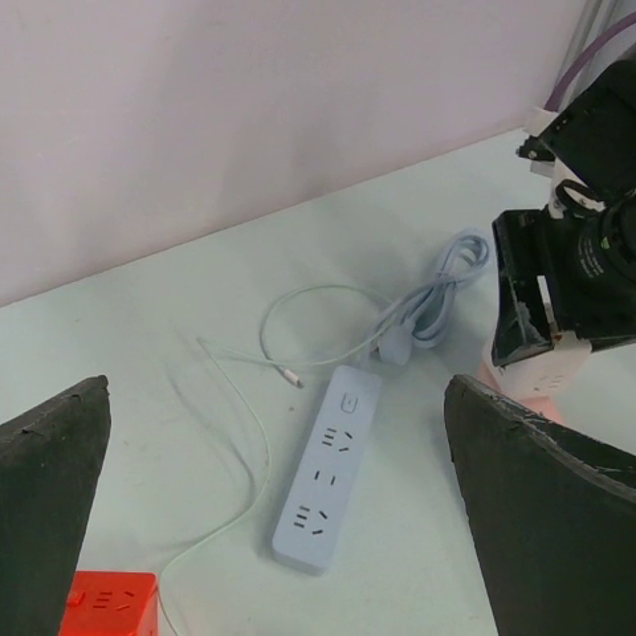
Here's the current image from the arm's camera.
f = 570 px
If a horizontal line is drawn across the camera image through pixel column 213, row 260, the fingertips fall below it.
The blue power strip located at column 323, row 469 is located 31.0 cm from the end effector's fingertips.
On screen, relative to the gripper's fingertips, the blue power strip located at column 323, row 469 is lower.
